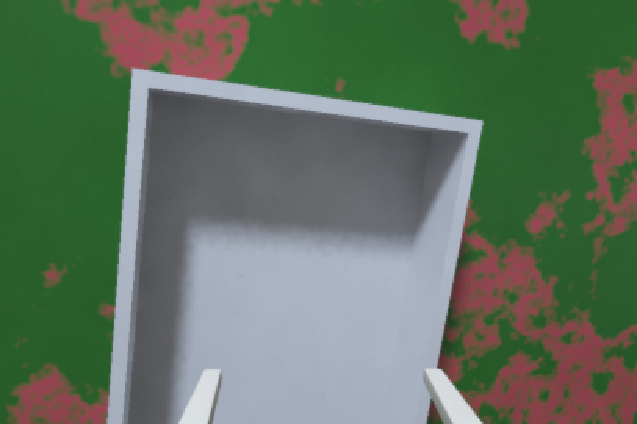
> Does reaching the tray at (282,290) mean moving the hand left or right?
Left, as far as I can tell.
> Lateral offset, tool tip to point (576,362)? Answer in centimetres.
My estimate is 12.6 centimetres right.
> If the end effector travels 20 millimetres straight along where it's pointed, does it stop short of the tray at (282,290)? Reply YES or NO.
YES
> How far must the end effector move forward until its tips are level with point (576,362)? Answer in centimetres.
Looks like 7.9 centimetres.
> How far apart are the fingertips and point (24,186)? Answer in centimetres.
approx 11.4 centimetres
